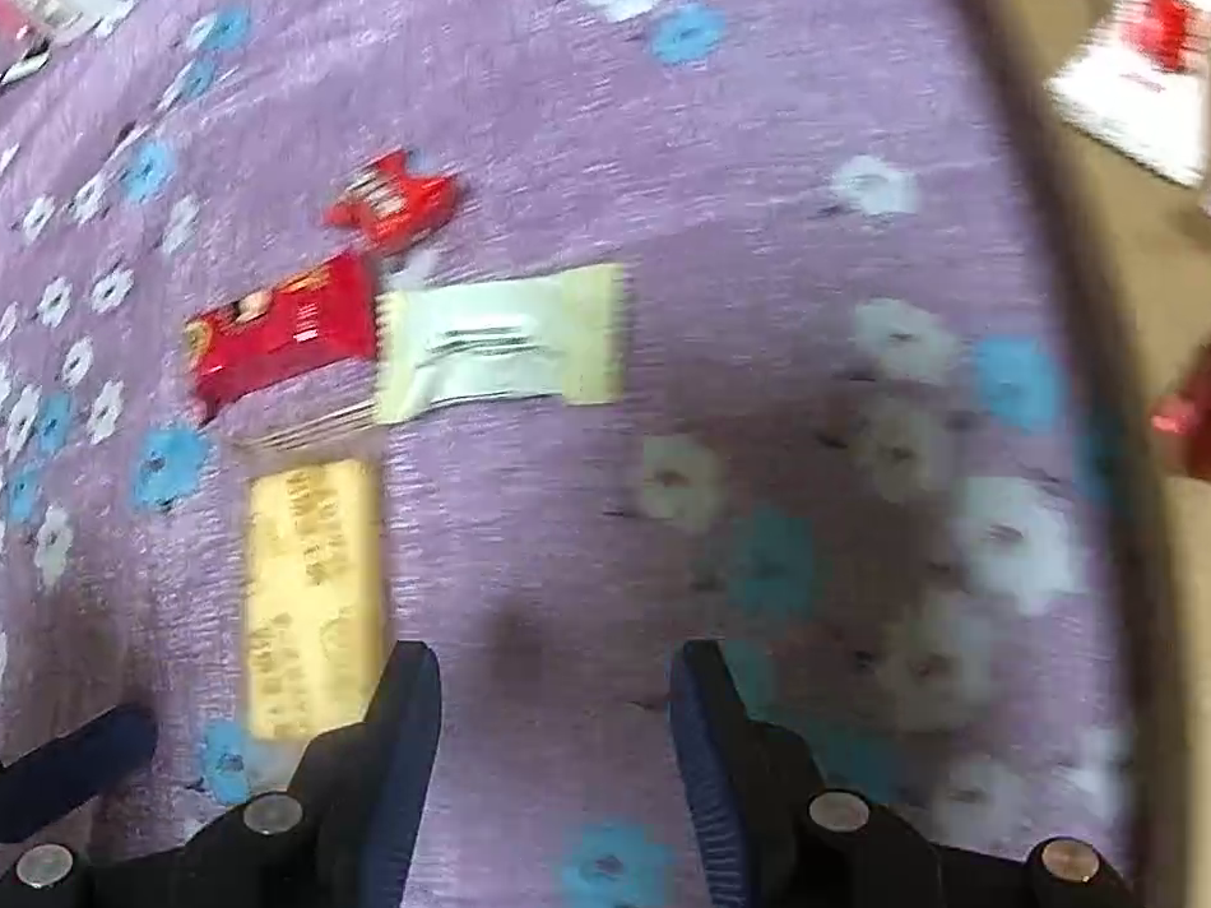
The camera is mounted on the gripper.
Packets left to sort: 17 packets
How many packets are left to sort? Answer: 17 packets
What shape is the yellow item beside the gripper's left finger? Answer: Rectangular
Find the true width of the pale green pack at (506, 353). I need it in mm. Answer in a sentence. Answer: The real width of the pale green pack at (506, 353) is roughly 25 mm.
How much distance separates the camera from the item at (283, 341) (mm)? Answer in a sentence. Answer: Seen from the camera, the item at (283, 341) lies at a depth of 189 mm.
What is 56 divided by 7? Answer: 8
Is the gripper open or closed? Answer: Open
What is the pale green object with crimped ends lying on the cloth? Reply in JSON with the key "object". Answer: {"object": "small wrapped packet"}
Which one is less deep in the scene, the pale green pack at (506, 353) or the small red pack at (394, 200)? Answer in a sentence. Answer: Comparing the pale green pack at (506, 353) and the small red pack at (394, 200), the smaller distance from the camera belongs to the pale green pack.
